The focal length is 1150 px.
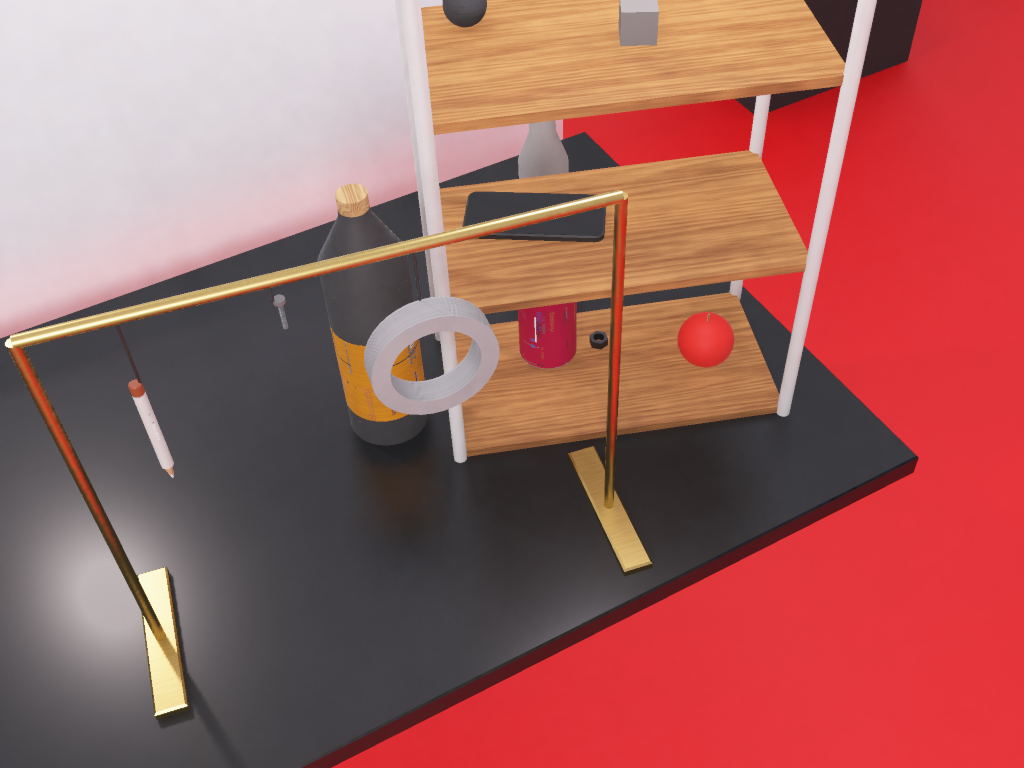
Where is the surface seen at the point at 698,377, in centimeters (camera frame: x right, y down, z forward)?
(21.1, -0.7, 130.0)

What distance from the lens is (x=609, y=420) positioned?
3.535 feet

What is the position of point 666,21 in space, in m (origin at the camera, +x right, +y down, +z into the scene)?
(0.138, -0.324, 1.029)

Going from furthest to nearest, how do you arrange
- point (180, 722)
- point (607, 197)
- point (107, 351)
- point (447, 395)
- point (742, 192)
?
point (107, 351), point (742, 192), point (180, 722), point (447, 395), point (607, 197)

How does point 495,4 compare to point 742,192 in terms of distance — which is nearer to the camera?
point 495,4

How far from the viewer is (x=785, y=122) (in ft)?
9.153

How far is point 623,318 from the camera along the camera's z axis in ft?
4.491

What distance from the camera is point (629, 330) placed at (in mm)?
1355

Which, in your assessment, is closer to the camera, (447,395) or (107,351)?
(447,395)

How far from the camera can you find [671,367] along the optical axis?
131.2cm

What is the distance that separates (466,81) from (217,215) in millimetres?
665

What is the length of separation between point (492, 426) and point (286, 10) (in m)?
0.575

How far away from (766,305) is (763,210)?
3.995 ft

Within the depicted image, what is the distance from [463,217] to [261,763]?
1.834 feet

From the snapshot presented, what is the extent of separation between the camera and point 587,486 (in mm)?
1198

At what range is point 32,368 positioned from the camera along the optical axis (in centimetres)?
82.3

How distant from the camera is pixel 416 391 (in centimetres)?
95.1
